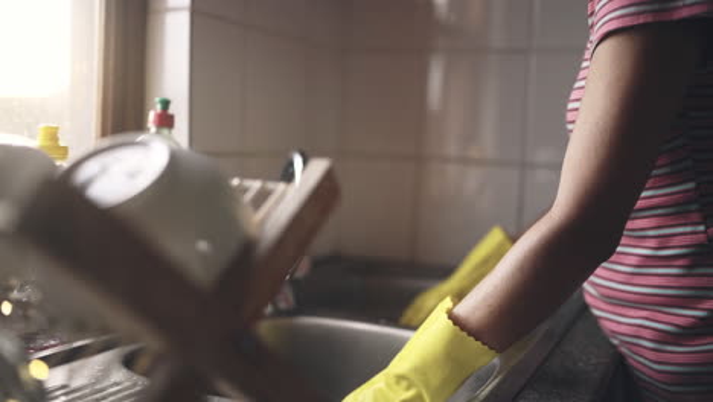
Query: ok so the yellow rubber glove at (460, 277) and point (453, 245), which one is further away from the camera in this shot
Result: point (453, 245)
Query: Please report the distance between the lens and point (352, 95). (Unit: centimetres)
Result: approximately 179.6 centimetres
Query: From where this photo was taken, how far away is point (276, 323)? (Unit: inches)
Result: approximately 53.6 inches
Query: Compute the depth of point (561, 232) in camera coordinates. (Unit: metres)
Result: approximately 0.970 metres
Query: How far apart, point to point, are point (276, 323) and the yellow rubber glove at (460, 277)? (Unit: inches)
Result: approximately 10.6 inches
